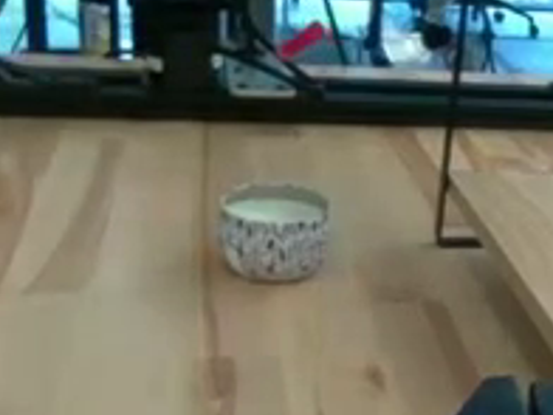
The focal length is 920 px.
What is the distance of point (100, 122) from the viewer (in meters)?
0.734

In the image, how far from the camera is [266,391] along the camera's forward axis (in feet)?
1.318

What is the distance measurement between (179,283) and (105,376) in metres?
0.092

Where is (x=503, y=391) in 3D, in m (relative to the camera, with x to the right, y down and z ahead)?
(0.025, 0.020, 0.098)

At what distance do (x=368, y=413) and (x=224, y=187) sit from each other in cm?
26.5

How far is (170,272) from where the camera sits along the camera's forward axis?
50.4 centimetres

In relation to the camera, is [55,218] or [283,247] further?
[55,218]

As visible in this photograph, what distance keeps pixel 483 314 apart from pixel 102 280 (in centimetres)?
19.7

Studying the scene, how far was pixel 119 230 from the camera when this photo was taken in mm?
554

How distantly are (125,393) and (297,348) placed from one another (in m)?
0.081

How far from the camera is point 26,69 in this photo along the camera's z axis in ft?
2.545

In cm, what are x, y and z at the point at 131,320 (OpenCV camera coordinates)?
(-6.7, 5.5, 45.9)

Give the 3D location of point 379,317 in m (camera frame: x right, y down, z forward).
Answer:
(0.053, 0.056, 0.464)

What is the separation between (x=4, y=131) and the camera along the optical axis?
710mm

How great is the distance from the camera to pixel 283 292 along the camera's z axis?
1.595 ft

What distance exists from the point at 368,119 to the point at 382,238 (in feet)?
0.756

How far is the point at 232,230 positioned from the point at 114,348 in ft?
0.304

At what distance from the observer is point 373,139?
2.393 feet

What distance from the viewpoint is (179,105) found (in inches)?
29.52
